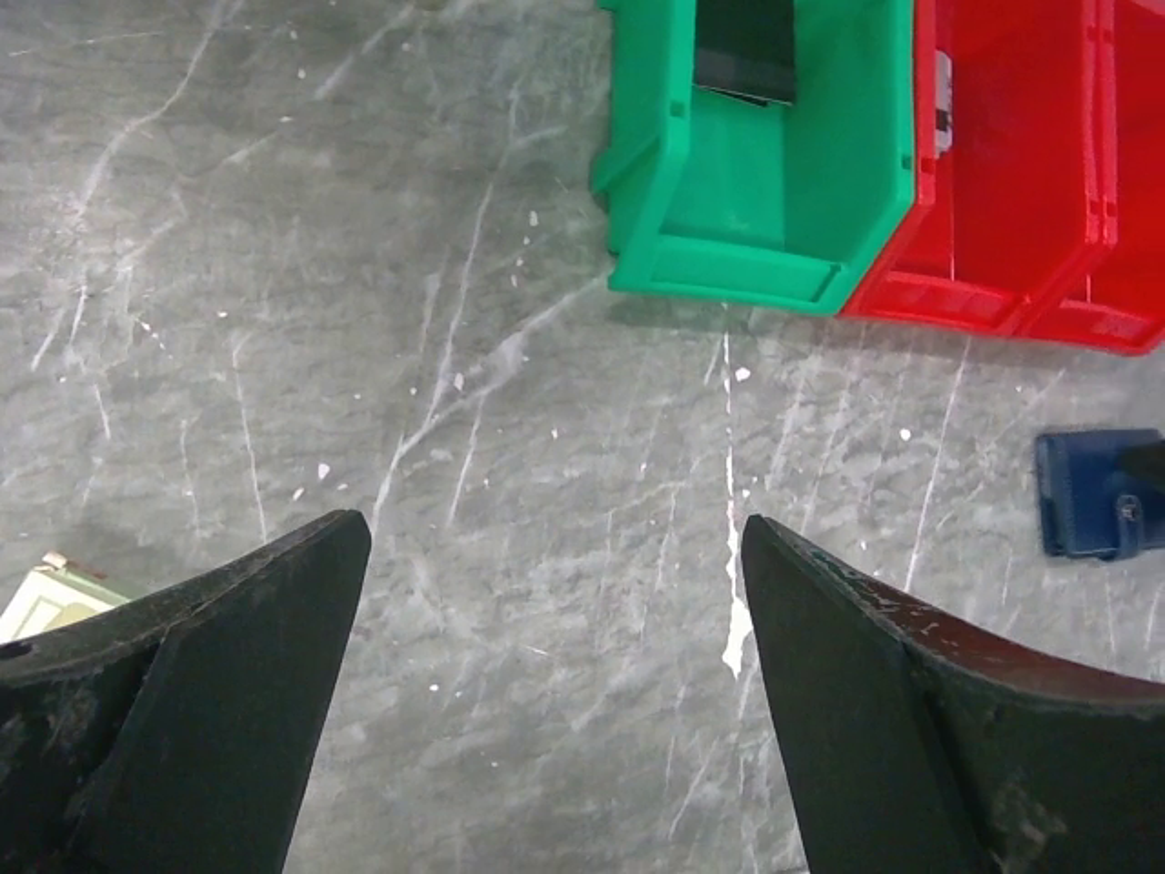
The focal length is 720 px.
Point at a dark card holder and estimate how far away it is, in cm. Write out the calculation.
Pixel: (1102, 514)
Endpoints: (1100, 432), (1100, 558)
Apparent size = 558 - 432 = 126 px
Actual size ≈ 7.8 cm
Depth = focal length × actual size / apparent size = 720 × 7.8 / 126 = 44.6 cm
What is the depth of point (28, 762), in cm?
6.2
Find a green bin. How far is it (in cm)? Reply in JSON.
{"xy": [741, 201], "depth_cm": 36.3}
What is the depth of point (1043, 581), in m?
0.437
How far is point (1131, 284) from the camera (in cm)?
43.2
